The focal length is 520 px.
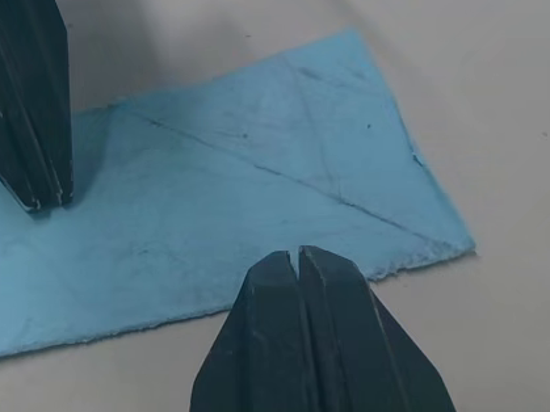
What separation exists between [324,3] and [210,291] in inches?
4.86

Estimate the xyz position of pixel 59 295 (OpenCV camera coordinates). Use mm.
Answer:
(-44, 18, 102)

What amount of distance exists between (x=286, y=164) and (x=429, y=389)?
7.2cm

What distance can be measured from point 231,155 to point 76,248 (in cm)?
4.3

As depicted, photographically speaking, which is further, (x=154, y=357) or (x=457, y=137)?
(x=457, y=137)

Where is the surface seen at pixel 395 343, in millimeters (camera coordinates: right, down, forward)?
(16, 18, 68)

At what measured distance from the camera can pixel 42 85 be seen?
108mm

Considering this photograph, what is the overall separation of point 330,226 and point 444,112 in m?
0.052

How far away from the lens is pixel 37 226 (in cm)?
11.3

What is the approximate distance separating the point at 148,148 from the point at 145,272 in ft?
0.116

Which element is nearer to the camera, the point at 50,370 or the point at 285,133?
the point at 50,370

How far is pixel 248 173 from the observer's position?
124 millimetres

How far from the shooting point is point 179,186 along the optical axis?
12.0 cm

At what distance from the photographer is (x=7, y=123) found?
0.105 meters

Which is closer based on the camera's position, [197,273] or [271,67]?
[197,273]

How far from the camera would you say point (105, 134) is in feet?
0.427

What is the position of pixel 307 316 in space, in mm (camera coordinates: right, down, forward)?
(4, 15, 72)

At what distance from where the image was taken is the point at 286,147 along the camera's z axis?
12.9 centimetres

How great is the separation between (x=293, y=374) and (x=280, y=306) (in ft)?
0.035

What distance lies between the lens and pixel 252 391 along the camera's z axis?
0.200ft

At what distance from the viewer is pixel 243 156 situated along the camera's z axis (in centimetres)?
12.7
